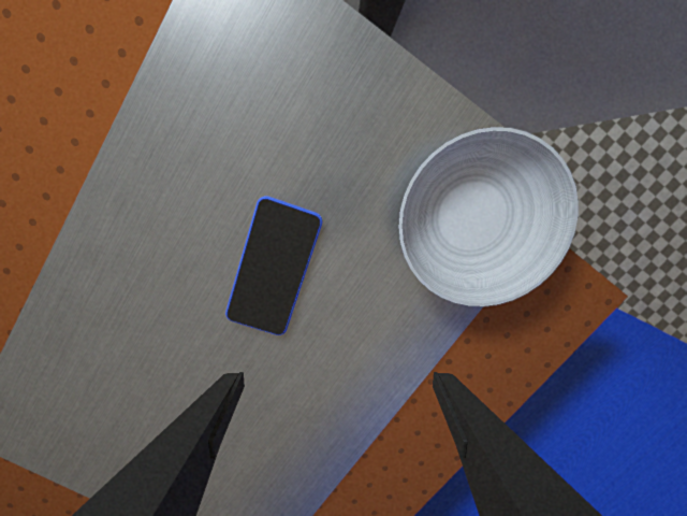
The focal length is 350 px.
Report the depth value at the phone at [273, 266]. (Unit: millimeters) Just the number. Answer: 384
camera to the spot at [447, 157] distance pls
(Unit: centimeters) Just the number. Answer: 34.3
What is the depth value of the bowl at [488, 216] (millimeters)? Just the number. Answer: 379
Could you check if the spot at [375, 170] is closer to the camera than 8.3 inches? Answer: No
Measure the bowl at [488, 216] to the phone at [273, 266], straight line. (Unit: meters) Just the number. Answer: 0.238
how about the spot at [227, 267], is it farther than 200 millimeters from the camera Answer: Yes
